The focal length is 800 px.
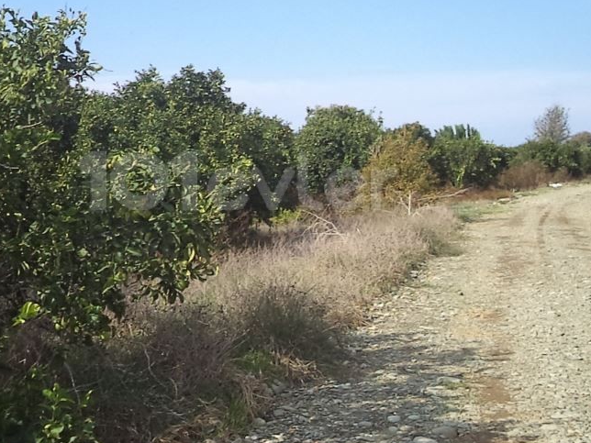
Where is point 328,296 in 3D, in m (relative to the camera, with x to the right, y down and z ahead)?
(0.36, 0.84, 9.09)

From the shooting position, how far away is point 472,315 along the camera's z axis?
9.62 metres

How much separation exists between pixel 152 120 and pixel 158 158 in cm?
807

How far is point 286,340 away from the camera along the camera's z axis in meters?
7.01

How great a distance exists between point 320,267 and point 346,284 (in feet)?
2.87

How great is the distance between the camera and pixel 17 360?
4586 millimetres

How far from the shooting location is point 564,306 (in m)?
9.99

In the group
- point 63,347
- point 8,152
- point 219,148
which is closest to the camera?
point 8,152

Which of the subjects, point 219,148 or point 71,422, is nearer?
point 71,422

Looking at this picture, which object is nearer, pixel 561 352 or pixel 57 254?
pixel 57 254

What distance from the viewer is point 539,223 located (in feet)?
75.2

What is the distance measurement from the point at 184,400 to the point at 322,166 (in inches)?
707

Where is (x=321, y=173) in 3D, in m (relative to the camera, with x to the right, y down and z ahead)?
(0.73, -1.35, 22.68)

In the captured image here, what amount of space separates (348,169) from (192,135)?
32.3ft

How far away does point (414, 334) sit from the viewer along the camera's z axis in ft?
28.4

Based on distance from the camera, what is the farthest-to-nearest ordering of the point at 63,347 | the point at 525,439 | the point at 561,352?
the point at 561,352
the point at 525,439
the point at 63,347

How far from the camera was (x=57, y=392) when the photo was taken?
11.8 ft

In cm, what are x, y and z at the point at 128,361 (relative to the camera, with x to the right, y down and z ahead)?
(-111, 94, 533)

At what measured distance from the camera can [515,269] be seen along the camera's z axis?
13536 mm

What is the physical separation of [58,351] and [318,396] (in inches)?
107

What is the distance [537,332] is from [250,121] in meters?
7.92

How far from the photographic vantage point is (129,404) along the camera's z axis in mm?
4822

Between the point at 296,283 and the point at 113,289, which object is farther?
the point at 296,283
